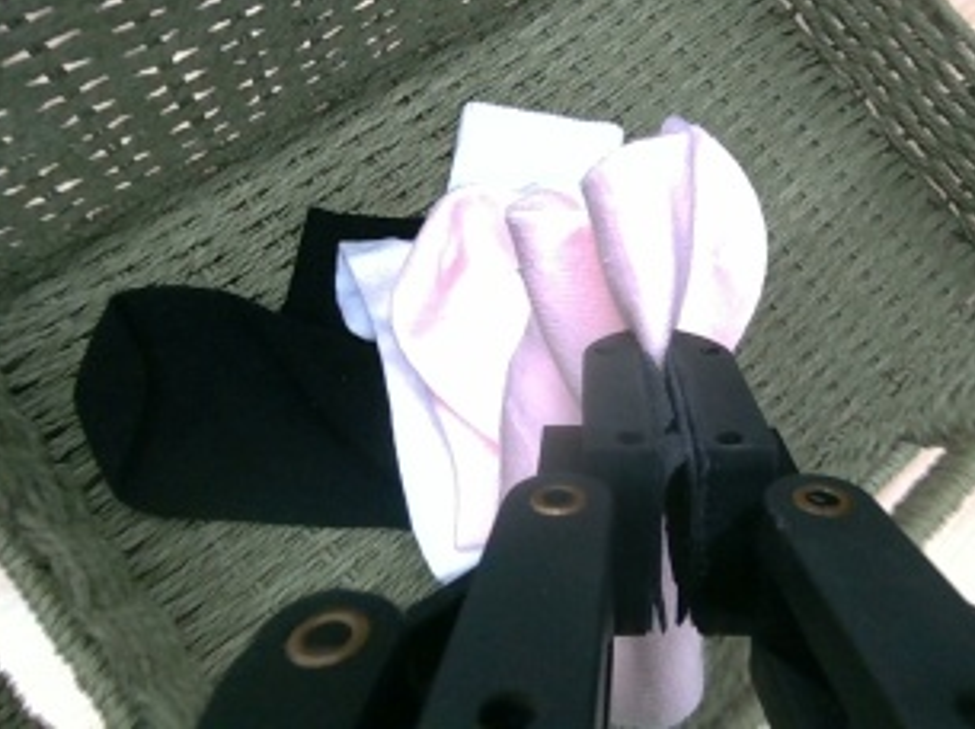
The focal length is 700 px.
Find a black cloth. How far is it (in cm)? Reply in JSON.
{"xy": [234, 414], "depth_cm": 24.0}
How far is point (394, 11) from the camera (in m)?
0.28
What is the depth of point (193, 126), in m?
0.25
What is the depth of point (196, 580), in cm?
23.7
